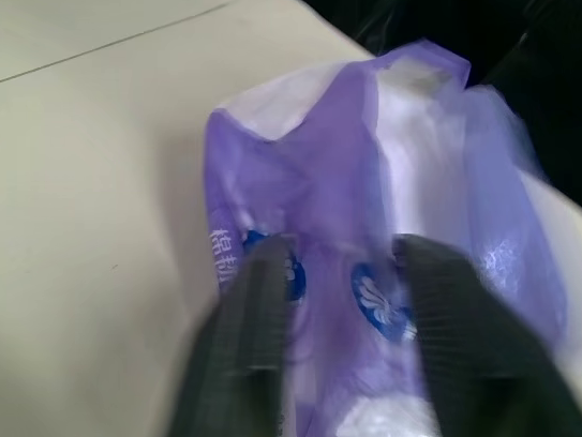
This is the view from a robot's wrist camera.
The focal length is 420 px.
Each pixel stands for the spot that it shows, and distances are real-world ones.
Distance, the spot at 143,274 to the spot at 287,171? around 63 millimeters
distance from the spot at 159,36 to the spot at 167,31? around 8 millimeters
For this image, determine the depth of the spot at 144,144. around 181 millimeters
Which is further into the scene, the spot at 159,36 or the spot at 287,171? the spot at 159,36
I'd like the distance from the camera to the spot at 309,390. around 99 millimeters
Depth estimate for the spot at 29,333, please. around 124 millimeters
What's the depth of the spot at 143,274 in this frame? around 147 millimeters
